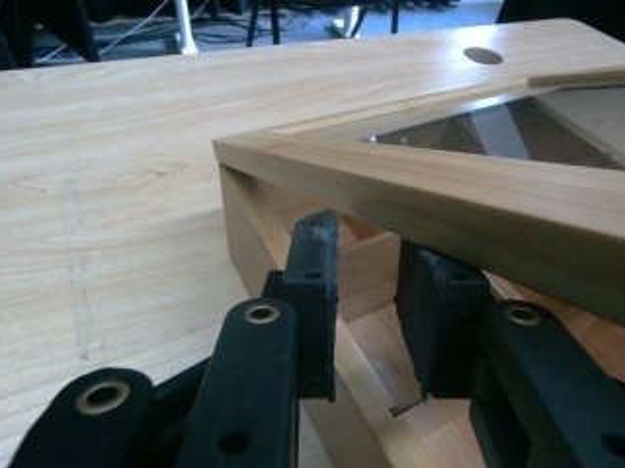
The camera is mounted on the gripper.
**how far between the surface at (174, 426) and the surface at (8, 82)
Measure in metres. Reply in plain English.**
Straight line: 0.460 m.

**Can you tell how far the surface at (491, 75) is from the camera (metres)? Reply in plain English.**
Depth: 0.486 m.

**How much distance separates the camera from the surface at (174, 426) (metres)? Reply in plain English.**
Estimated at 0.064 m.

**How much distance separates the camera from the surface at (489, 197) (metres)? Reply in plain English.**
The depth is 0.074 m.

